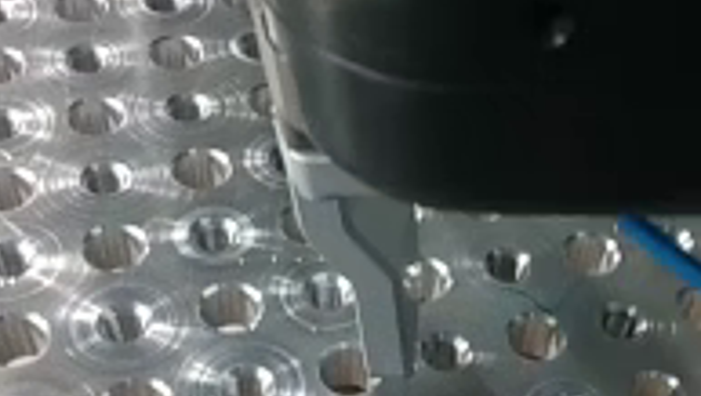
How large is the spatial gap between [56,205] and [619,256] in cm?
8.7

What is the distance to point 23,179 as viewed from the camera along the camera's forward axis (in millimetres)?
181

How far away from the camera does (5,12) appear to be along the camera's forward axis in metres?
0.21

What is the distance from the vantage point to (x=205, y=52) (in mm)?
203

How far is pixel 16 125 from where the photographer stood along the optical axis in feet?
0.62

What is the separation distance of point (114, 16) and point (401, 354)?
0.299 feet

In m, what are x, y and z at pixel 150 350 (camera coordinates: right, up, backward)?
(-0.028, -0.021, -0.159)

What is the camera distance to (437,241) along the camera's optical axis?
0.573ft

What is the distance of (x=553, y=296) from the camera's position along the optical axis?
0.17m

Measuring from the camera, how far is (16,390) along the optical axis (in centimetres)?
15.4

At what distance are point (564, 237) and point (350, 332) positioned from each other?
0.04 meters

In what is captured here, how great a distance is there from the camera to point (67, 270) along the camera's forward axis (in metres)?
0.17

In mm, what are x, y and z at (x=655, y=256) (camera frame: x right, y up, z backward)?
(47, -9, -166)

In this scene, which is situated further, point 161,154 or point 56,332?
point 161,154

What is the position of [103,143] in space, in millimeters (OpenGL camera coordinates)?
(-39, 8, -187)

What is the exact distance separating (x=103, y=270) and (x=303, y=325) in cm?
3.0

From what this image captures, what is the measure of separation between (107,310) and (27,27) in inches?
2.53

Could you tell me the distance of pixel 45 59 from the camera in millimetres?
200

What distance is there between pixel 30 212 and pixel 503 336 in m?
0.07
